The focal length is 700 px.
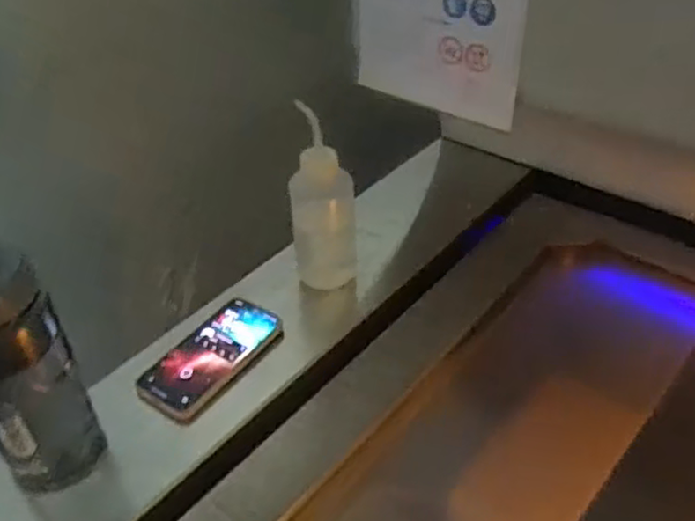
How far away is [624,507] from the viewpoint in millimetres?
712

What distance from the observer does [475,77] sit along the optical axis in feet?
2.54

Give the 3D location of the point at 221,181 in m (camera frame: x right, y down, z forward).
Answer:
(-0.268, -0.167, 1.480)

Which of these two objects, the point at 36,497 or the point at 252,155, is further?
the point at 252,155

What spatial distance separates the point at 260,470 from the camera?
0.67 metres

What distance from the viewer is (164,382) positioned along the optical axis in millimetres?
715

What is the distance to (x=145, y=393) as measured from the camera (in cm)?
71.0

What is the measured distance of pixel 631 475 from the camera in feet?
2.37

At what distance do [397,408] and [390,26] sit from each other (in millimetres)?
424

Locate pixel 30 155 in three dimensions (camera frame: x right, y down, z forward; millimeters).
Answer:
(-489, -162, 1068)

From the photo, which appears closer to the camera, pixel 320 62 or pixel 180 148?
pixel 180 148

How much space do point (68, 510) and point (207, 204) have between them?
0.90 meters

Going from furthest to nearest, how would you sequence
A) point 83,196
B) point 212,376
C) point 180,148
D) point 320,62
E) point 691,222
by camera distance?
point 320,62, point 180,148, point 83,196, point 691,222, point 212,376

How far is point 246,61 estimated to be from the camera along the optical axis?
1403mm

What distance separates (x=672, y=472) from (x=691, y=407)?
68mm

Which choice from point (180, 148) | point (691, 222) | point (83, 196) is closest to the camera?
point (691, 222)

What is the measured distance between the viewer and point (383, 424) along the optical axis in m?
0.73

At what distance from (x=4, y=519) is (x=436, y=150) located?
2.502 ft

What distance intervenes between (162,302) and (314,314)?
28.58 inches

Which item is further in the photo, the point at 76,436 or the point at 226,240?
the point at 226,240

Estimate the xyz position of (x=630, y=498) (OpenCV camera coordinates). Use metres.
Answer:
(0.285, 0.241, 0.714)

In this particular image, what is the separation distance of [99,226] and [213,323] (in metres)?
0.55

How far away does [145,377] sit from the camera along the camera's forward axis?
0.72m
